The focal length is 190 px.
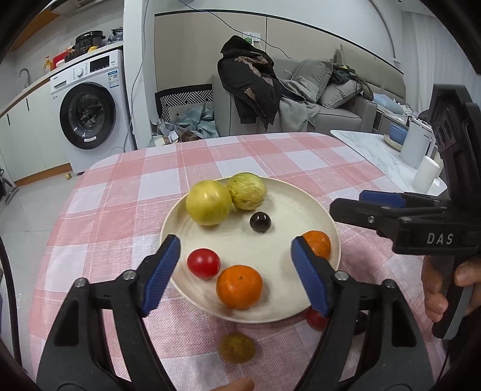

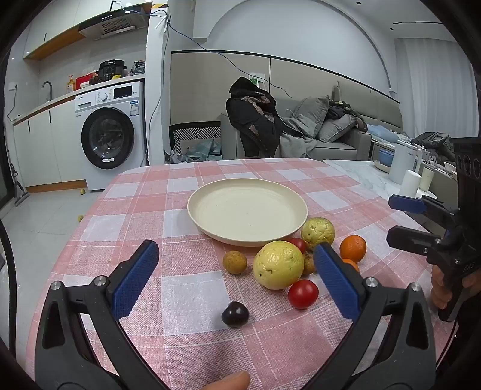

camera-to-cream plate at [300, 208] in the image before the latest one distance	23.8 cm
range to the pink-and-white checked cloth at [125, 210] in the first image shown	24.0 cm
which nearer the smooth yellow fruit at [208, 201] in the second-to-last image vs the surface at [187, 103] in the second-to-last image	the smooth yellow fruit at [208, 201] in the second-to-last image
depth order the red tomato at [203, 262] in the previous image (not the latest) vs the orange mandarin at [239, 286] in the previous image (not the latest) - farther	the red tomato
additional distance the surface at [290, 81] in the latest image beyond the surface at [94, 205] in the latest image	145.0 cm
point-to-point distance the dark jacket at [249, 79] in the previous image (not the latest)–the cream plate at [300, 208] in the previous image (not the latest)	86.2 cm
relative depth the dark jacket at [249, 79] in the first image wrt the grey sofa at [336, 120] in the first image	-31.4 cm
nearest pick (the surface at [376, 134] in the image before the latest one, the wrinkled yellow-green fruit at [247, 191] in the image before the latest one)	the wrinkled yellow-green fruit at [247, 191] in the image before the latest one
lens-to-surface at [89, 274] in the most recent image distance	16.2 cm
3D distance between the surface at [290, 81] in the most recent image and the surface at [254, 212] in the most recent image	198.3 cm
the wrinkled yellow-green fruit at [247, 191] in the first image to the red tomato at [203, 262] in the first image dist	9.8 cm
